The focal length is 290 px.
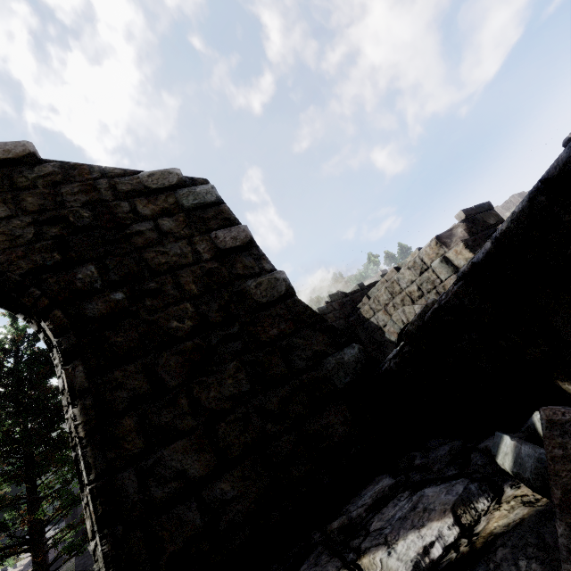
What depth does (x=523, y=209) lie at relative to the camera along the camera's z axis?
51.1 inches

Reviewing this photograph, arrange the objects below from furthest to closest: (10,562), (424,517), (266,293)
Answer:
(10,562) → (266,293) → (424,517)

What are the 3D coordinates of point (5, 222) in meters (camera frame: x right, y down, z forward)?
(-3.48, -0.78, 3.55)

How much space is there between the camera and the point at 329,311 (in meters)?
11.4

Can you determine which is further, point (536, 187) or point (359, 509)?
point (359, 509)

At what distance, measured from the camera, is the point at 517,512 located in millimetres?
1438

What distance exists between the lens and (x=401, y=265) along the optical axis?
340 inches

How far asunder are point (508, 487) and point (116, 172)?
555cm

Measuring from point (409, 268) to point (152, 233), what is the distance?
22.5ft

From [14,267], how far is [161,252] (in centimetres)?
158

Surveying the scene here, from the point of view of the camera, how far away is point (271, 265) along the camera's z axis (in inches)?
163

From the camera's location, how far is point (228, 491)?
271 centimetres

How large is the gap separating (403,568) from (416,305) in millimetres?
7514

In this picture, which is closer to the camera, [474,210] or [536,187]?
[536,187]

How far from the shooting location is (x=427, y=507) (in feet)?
6.28

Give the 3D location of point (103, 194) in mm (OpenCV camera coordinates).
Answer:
(-2626, -1316, 4109)

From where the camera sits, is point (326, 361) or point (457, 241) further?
point (457, 241)

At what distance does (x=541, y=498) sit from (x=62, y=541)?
71.3 ft

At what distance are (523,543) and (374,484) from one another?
68.3 inches

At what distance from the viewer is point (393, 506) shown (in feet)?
7.13

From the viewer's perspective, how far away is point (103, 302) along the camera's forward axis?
334 centimetres

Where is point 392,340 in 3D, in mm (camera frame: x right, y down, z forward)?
(3591, 1848, 9617)

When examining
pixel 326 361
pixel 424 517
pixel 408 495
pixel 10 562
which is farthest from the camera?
pixel 10 562
